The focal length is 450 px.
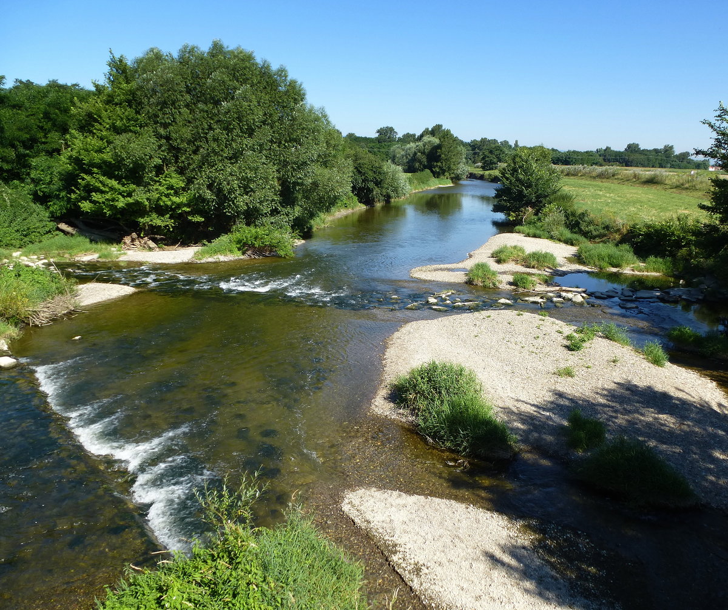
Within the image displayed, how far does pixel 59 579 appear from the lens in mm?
6965

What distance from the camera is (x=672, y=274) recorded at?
2834 centimetres

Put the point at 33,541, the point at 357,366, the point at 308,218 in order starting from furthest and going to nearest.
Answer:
the point at 308,218
the point at 357,366
the point at 33,541

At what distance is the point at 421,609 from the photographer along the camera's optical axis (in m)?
6.61

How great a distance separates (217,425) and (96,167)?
24.8 metres

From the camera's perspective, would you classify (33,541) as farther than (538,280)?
No

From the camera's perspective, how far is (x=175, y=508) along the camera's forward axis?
27.7ft

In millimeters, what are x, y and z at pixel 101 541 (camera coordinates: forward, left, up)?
(7715, 4546, -4089)

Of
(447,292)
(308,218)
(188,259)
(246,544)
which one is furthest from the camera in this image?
(308,218)

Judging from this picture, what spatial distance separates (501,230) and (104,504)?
43.8 metres

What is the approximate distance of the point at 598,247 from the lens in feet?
105

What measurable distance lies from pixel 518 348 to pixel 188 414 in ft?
36.1

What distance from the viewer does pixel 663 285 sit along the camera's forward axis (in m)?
26.4

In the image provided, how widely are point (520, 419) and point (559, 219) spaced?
1355 inches

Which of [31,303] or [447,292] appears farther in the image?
[447,292]

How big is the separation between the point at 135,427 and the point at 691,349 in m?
18.8

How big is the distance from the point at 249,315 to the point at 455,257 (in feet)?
61.8

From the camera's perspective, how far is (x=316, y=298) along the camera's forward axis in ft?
75.7

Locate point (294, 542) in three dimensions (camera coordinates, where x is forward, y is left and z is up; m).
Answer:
(6.14, 0.96, -3.28)

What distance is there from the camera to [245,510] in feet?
25.6

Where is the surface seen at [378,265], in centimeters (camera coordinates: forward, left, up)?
(3075, -98, 272)

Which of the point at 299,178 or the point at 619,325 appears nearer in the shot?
the point at 619,325

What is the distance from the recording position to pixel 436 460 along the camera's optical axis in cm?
1035
